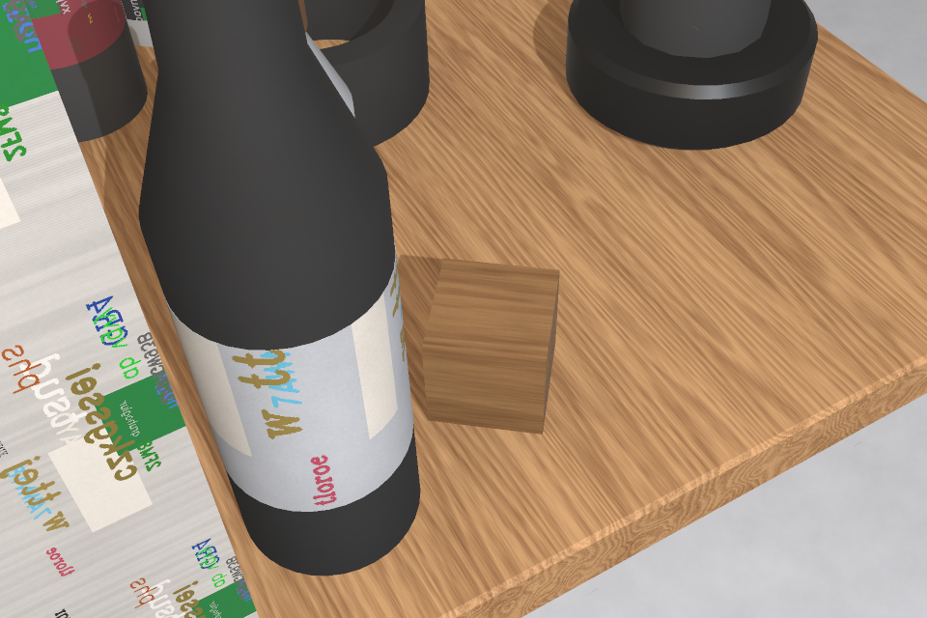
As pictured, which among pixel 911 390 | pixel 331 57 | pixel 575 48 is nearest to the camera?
pixel 911 390

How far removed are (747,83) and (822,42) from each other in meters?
0.10

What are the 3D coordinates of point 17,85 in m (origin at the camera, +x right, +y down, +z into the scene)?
(-0.063, -0.032, 0.153)

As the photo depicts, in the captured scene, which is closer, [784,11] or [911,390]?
[911,390]

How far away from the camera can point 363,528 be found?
13.08 inches

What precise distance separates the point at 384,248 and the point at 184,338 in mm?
56

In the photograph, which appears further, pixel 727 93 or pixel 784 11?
pixel 784 11

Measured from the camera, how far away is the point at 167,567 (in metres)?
0.25

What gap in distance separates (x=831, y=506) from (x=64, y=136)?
3.379ft

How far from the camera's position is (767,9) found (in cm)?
46.4

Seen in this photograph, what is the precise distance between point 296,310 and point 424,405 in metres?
0.14

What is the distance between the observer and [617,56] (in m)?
0.46

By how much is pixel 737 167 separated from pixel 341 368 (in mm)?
256

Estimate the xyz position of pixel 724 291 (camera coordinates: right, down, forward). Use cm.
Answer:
(10.1, -0.7, 42.2)

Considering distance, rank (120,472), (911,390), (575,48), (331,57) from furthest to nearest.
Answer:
(575,48) > (331,57) > (911,390) > (120,472)

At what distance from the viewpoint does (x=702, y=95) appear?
1.476 ft

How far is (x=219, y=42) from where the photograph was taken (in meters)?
0.21

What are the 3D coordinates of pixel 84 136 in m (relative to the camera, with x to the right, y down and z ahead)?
(-0.170, -0.077, 0.489)

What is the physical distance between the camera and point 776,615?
39.46 inches

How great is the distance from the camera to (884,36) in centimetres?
157.7

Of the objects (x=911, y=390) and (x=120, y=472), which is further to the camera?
(x=911, y=390)

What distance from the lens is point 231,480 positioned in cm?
32.9
